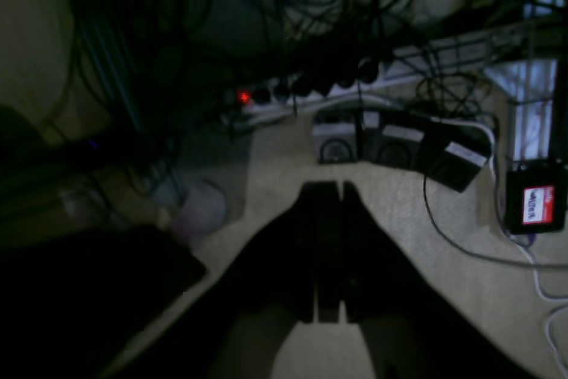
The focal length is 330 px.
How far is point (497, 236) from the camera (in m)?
0.76
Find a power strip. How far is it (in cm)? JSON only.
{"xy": [319, 91], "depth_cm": 61.4}
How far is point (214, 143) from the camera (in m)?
0.79
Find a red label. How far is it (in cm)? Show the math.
Position in the image: (537, 204)
Endpoints: (538, 186), (538, 224)
Size in pixels = 224 - 186 = 38 px
Physical size ≈ 7.3 cm
Distance = focal length * physical size / size in pixels = 330 * 7.3 / 38 = 63.4 cm
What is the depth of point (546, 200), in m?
0.61
